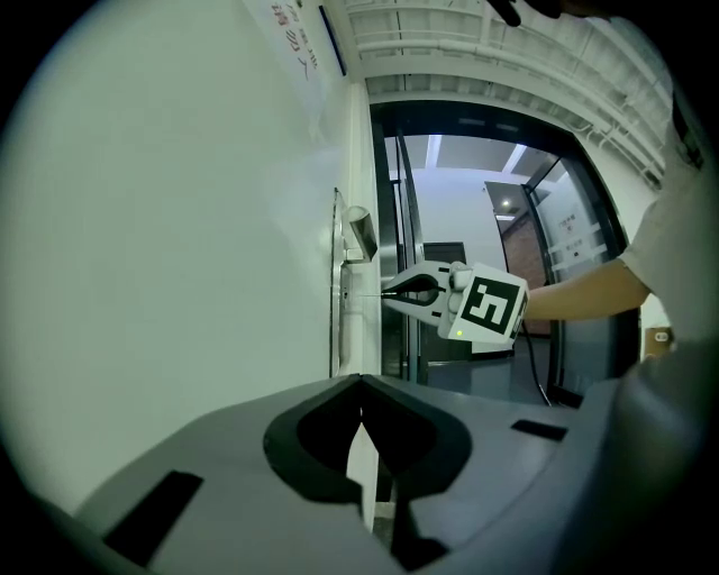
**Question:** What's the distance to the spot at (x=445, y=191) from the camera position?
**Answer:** 321.0 cm.

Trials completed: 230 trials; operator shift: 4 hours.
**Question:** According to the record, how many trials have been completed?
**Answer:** 230 trials

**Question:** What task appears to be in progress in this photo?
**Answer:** A hand-held gripper appears to be working at the lock area of a door, just below its handle.

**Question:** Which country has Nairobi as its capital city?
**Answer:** Nairobi is the capital city of Kenya.

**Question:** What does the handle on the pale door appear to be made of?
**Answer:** Metal

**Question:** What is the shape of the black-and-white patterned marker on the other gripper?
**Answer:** The marker is square.

